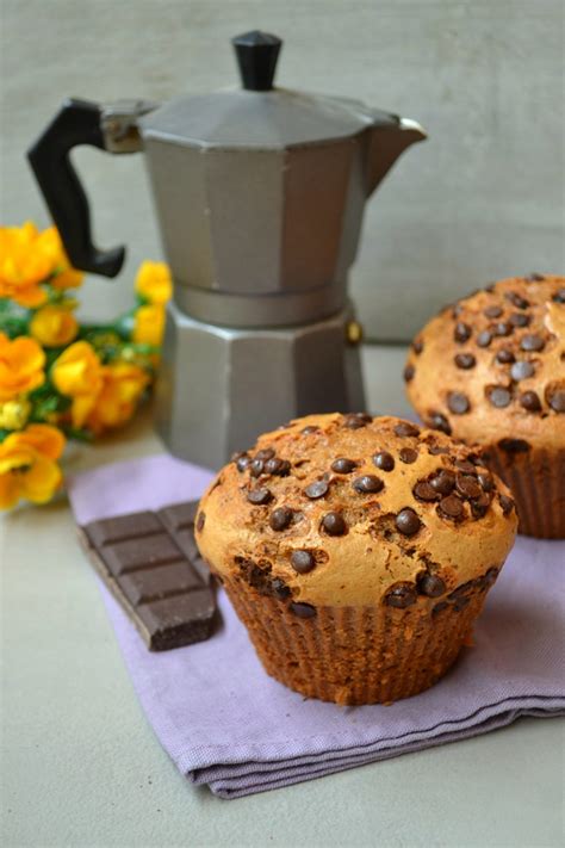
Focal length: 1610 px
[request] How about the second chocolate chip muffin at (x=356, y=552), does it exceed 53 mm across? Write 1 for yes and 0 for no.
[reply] 1
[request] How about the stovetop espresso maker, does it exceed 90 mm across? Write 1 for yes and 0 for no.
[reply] 1
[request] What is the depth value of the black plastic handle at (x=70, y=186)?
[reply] 641 mm
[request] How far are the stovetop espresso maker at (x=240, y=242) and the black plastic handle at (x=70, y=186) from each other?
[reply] 78 mm
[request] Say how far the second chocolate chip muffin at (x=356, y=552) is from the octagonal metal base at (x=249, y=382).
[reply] 160 mm
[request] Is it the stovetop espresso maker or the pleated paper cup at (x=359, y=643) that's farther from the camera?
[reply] the stovetop espresso maker
